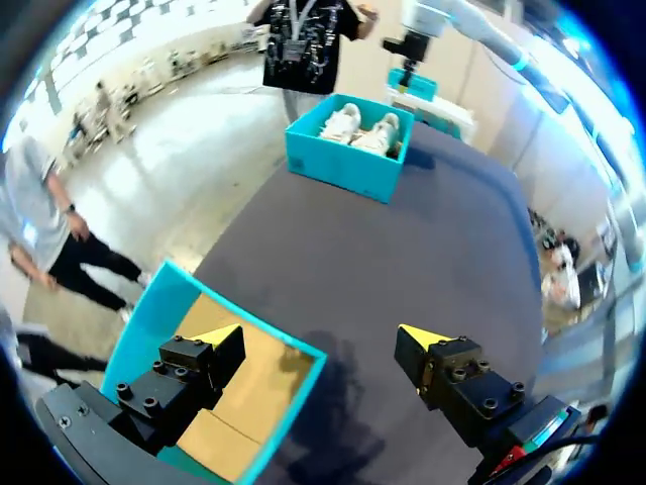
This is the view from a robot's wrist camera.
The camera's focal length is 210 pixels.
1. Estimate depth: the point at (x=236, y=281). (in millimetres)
426
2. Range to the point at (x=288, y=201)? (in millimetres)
540
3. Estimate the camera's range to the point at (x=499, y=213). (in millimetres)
565
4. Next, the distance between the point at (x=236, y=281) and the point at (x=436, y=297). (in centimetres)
44
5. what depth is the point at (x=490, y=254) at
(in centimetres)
48
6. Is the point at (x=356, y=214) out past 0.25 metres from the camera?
yes
